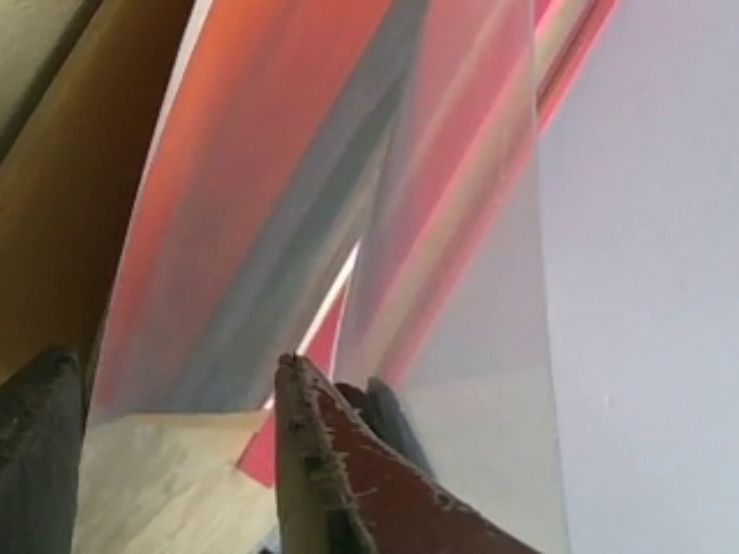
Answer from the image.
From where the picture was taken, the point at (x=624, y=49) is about 81.4 centimetres away.
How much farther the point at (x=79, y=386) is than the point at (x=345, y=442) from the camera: 2.9 centimetres.
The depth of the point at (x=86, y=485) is 27.3 centimetres.
